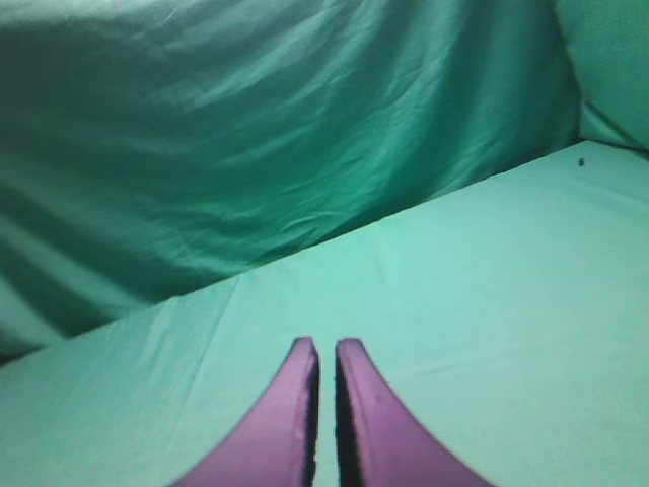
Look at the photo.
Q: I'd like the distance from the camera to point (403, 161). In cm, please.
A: About 72.2 cm.
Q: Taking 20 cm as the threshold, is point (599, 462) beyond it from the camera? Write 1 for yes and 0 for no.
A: 1
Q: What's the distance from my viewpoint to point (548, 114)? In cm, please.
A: That's 69.7 cm.
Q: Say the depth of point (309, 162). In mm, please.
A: It's 738 mm away.
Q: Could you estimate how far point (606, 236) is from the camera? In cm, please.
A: Around 48.0 cm.
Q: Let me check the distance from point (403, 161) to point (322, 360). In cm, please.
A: My estimate is 34.0 cm.
